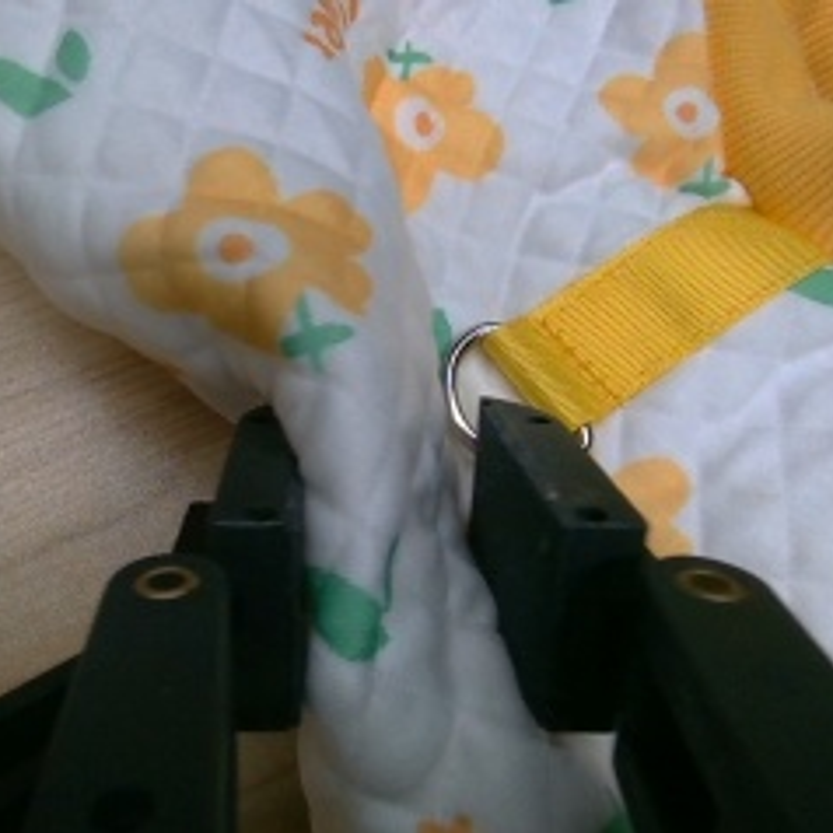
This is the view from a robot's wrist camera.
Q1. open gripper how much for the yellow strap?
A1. I'd put it at 0.8 inches.

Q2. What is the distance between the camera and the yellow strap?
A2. Estimated at 4.7 inches.

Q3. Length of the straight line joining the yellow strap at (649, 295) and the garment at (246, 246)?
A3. 2.8 inches or so.

